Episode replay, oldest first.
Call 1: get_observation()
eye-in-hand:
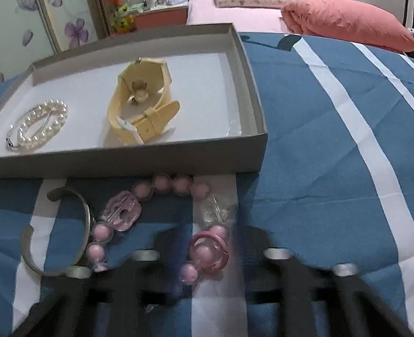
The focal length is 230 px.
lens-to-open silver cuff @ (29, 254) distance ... 4.6 in.
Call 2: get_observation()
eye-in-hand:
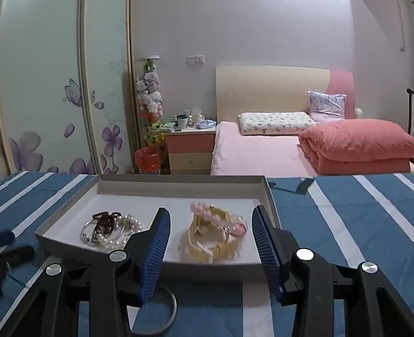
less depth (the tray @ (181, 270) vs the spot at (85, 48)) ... The tray @ (181, 270).
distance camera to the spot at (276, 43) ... 75.4 in.
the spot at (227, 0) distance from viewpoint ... 70.4 in.
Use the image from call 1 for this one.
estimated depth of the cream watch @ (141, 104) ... 7.8 in.
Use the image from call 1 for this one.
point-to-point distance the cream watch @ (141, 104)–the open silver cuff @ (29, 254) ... 6.4 in.
